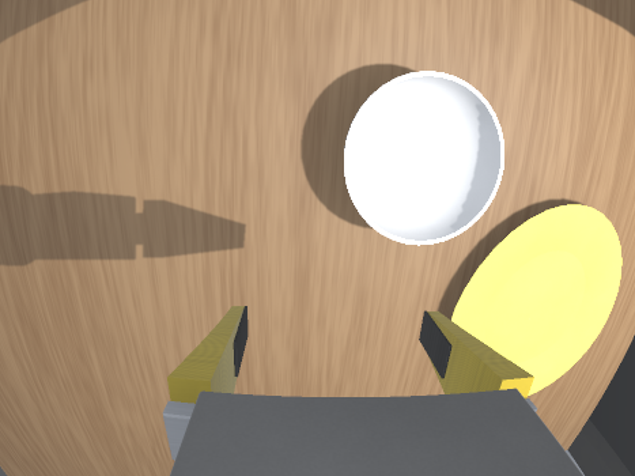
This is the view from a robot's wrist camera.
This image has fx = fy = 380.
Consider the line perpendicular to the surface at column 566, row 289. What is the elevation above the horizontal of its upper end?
About 90°.
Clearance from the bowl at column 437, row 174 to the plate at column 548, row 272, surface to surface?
About 4.8 centimetres.
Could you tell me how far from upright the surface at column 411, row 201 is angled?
About 55°.
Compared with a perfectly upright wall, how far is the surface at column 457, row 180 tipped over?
About 49°.
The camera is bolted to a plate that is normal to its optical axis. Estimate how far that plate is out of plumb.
About 67°.
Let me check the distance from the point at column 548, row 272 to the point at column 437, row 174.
About 15.9 centimetres.
